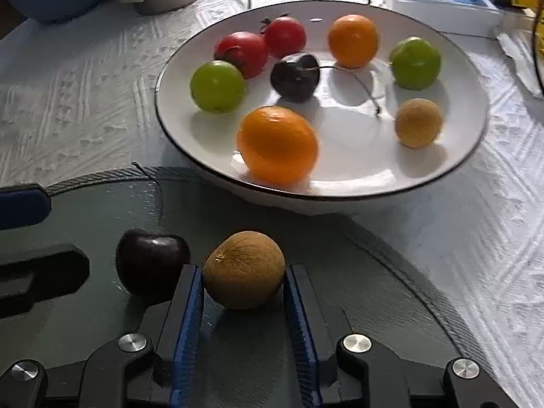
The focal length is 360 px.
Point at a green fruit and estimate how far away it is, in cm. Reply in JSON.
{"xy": [216, 87], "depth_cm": 18.7}
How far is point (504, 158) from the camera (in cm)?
16.0
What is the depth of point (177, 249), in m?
0.131
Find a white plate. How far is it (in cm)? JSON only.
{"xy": [363, 162], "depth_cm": 16.6}
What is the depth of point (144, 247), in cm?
12.8
